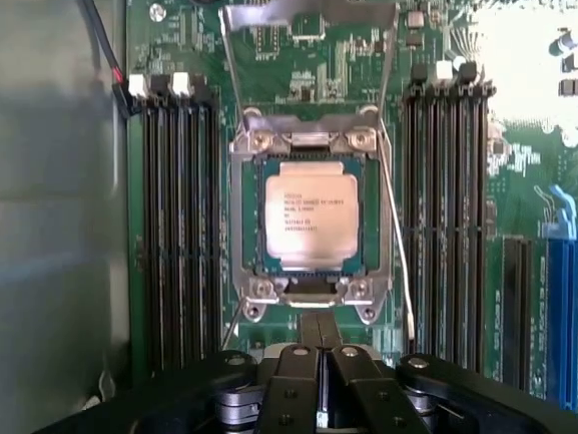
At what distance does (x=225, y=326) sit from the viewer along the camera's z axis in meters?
0.195

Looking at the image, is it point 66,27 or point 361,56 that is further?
point 361,56

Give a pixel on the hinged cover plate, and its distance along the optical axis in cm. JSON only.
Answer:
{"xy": [307, 10], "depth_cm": 13.1}

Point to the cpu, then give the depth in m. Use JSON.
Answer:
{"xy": [309, 214], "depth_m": 0.183}

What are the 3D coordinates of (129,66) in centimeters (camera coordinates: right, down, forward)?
(-7.9, -7.5, 19.3)

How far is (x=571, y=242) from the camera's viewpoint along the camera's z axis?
173 mm

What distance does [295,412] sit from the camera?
0.256ft

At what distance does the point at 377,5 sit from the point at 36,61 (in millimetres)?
118

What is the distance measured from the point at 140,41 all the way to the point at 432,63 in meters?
0.142

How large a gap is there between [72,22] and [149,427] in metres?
0.153

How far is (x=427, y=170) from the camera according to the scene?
183 mm

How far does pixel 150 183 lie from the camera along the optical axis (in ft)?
0.630

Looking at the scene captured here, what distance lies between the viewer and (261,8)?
0.131 m

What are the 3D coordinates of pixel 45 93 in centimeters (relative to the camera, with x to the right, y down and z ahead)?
(-8.8, -4.4, 14.0)

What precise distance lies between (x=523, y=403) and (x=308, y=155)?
0.420ft

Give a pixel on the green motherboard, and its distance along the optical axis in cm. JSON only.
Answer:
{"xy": [357, 80], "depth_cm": 18.7}

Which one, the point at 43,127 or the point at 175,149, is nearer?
the point at 43,127

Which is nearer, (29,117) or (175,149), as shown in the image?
(29,117)

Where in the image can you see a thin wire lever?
(399,245)

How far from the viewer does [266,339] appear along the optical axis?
194 millimetres

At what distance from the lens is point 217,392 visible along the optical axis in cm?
9.4
